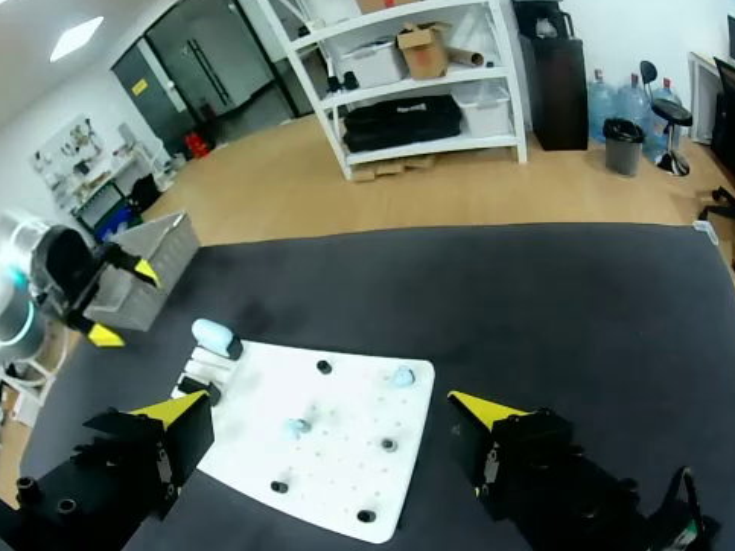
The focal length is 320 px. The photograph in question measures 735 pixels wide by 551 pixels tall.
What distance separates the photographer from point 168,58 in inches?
115.12

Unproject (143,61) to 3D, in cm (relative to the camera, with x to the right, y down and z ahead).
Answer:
(-302.9, -306.9, 293.5)

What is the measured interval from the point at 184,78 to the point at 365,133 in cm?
320.5

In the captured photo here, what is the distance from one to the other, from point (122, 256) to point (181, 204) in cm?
324.0

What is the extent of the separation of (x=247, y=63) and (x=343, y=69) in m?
2.06

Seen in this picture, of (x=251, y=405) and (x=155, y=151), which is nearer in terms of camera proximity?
(x=251, y=405)

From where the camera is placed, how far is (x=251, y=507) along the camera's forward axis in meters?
0.22

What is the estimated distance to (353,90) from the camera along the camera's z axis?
5.238 ft

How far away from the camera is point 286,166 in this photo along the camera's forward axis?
8.545ft

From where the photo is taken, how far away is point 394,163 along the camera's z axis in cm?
196.0

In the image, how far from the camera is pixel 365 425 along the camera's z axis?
25.0 cm

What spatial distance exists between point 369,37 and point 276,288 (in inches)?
76.18

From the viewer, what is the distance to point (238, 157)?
3.34 meters

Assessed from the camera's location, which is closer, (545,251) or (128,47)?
(545,251)

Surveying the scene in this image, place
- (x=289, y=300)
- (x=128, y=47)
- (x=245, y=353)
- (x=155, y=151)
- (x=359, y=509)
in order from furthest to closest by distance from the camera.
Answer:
(x=155, y=151) → (x=128, y=47) → (x=289, y=300) → (x=245, y=353) → (x=359, y=509)

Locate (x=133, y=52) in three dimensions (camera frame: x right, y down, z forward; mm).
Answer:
(-3200, -3237, 2799)

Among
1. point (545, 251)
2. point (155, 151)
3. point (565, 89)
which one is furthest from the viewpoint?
point (155, 151)

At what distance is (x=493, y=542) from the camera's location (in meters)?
0.16

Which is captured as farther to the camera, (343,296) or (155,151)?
(155,151)

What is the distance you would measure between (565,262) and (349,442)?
0.915 ft

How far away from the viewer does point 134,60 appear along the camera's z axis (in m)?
2.90

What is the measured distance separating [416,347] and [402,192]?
160.5 cm

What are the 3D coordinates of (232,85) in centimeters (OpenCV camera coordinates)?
(-163.2, -239.6, 326.4)
